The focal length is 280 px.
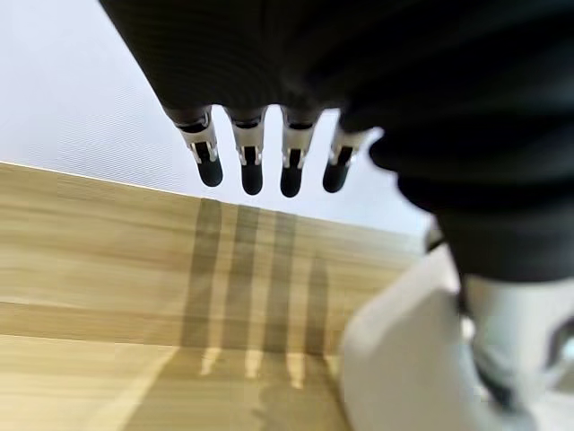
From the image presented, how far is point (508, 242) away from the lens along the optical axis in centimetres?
5.6

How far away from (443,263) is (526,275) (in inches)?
1.59

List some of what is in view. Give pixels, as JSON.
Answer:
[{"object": "skewed slipper", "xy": [404, 360]}]

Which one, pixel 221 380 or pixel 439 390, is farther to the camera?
pixel 221 380

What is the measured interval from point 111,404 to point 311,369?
0.088m

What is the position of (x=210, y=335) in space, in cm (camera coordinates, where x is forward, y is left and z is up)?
(14.7, 4.4, -5.4)

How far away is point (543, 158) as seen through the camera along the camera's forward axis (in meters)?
0.038

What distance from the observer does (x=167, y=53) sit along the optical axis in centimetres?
6.1

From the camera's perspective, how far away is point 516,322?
2.75 inches

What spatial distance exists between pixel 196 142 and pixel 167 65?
6.0 cm

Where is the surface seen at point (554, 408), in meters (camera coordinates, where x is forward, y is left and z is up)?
(0.090, -0.086, -0.058)

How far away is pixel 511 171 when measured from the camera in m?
0.041

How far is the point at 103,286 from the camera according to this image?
0.131m

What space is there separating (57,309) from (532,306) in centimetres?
17.6

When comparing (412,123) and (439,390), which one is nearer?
(412,123)

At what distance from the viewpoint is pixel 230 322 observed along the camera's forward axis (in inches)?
5.87

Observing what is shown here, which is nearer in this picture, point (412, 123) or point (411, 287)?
point (412, 123)

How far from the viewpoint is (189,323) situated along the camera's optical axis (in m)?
0.145
